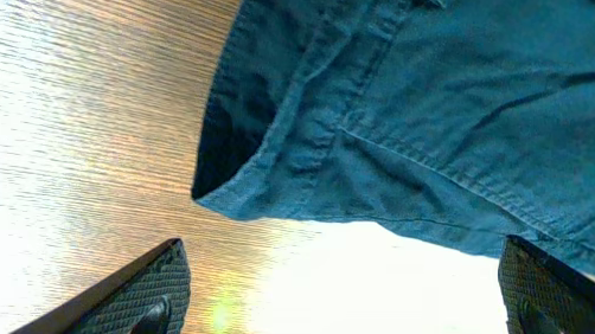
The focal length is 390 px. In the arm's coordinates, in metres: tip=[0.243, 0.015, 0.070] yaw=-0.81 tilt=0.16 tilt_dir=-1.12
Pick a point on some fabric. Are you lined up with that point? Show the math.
Fabric: at (468, 92)
Where the gripper would land: (323, 145)
Gap right in the picture ≈ 0.060 m
Gap up in the picture ≈ 0.012 m
Picture right, in the arm's axes = (cos(yaw), sin(yaw)) = (cos(-0.81), sin(-0.81)) = (0.689, -0.724)
Picture up, in the arm's axes = (-sin(yaw), cos(yaw)) = (0.724, 0.689)
Move = gap right · picture right + gap up · picture up = 0.060 · (0.689, -0.724) + 0.012 · (0.724, 0.689) = (0.050, -0.035) m
Target = tip + move = (0.243, 0.015) + (0.050, -0.035) = (0.293, -0.020) m
Distance to move = √(0.050² + (-0.035)²) = 0.061 m
Lined up (within 0.02 m)? 0.061 ≥ 0.02, so no
